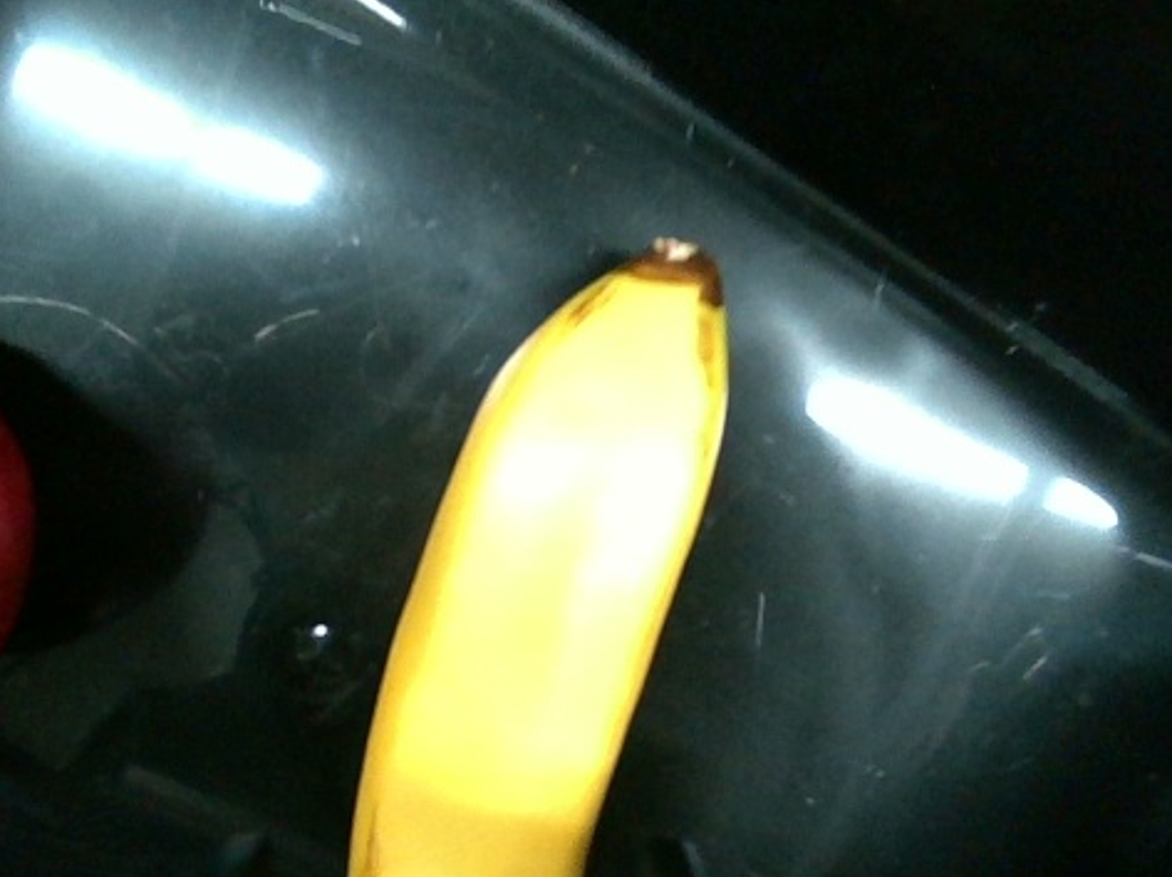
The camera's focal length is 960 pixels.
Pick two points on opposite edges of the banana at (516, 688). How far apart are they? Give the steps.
True span ≈ 3.5 cm
Edges: (388, 667), (633, 707)
Span in pixels = √((633 − 388)² + (707 − 667)²) = 248 px
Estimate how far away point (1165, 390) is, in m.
0.151
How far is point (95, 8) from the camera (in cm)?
15.4
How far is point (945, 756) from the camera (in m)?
0.167
